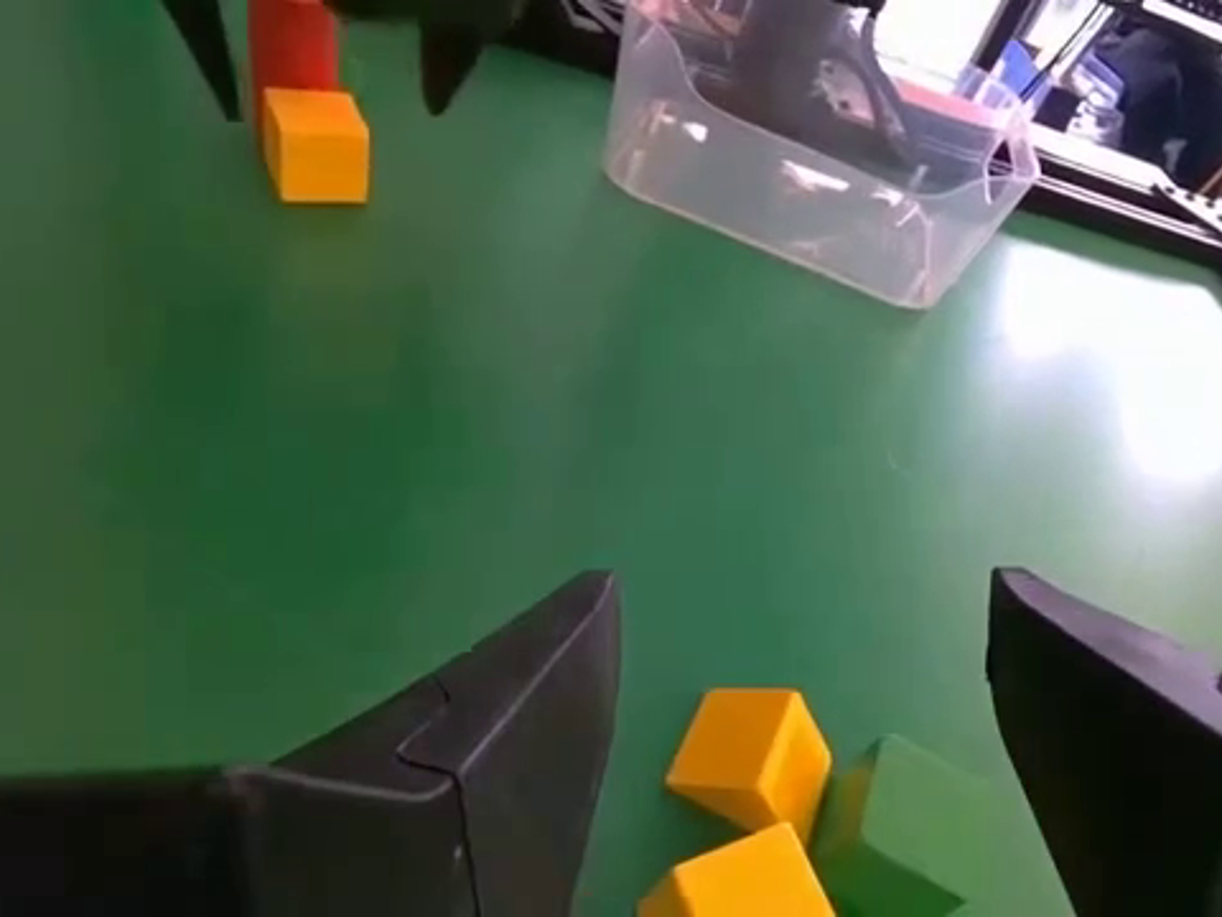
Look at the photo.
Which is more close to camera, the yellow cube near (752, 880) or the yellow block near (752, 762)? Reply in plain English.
For the yellow cube near (752, 880) versus the yellow block near (752, 762), closer to the camera is the yellow cube.
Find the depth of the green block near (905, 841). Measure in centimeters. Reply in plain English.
The distance from the camera to the green block near (905, 841) is 18.2 cm.
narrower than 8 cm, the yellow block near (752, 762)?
yes
